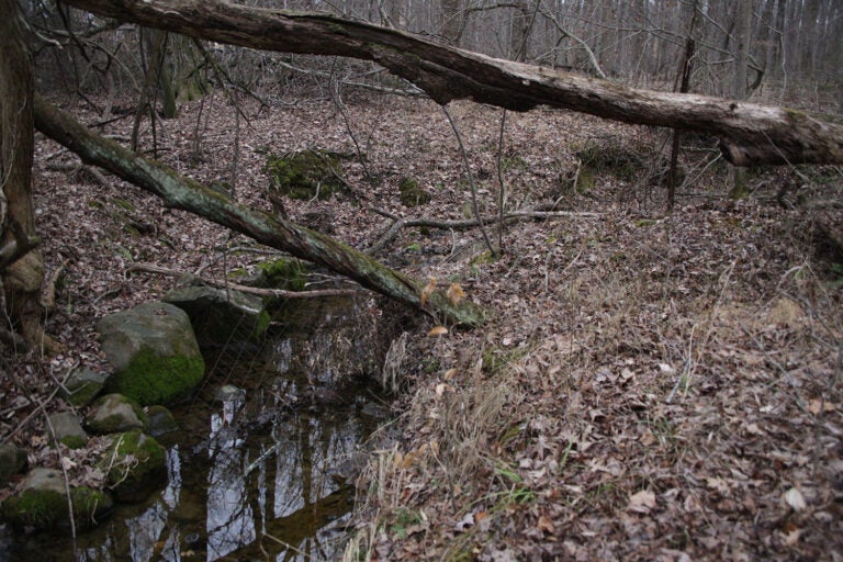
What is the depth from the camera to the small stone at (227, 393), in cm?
688.3
